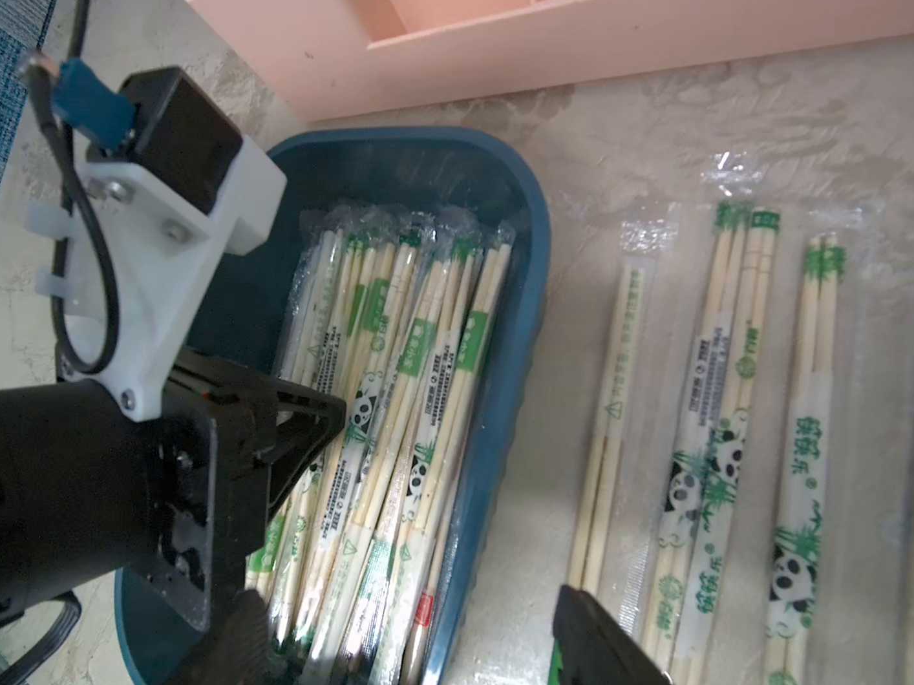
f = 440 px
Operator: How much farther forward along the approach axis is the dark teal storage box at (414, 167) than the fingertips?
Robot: approx. 148 millimeters
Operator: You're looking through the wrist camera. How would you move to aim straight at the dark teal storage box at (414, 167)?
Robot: left by 1 millimeter, up by 80 millimeters
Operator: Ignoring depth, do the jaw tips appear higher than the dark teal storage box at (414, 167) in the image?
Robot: no
